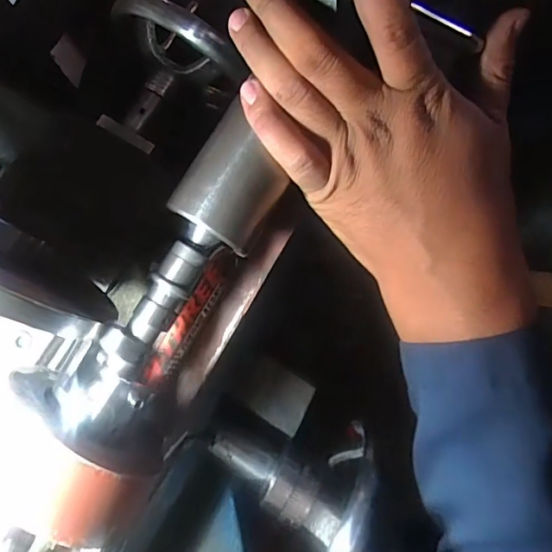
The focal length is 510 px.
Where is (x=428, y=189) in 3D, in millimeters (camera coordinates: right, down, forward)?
(68, -40, 229)

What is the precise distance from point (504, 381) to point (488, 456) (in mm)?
36

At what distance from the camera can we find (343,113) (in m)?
0.222

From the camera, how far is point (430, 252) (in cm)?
23.5

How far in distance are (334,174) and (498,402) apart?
12.0 cm

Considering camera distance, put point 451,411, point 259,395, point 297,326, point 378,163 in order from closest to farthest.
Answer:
point 378,163 < point 451,411 < point 259,395 < point 297,326

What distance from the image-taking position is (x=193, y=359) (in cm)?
28.9

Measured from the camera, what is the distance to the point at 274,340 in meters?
0.397

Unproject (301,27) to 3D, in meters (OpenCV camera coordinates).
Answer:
(0.012, -0.106, 0.200)

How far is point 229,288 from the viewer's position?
0.291 m

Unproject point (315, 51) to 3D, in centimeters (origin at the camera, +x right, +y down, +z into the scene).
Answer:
(1.7, -9.5, 20.1)

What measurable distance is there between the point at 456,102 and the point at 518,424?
14.2cm

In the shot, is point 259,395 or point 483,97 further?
point 259,395

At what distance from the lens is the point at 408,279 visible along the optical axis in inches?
9.77

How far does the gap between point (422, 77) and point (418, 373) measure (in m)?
0.142

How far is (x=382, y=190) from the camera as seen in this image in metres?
0.234

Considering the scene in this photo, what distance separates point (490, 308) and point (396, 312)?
0.045 m

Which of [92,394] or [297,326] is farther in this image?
[297,326]

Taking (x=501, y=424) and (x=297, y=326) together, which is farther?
(x=297, y=326)

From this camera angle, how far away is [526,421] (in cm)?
24.1

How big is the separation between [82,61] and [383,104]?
65.7 centimetres

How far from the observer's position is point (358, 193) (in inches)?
9.46

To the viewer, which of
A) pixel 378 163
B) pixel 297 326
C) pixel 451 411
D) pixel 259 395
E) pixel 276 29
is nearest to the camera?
pixel 276 29
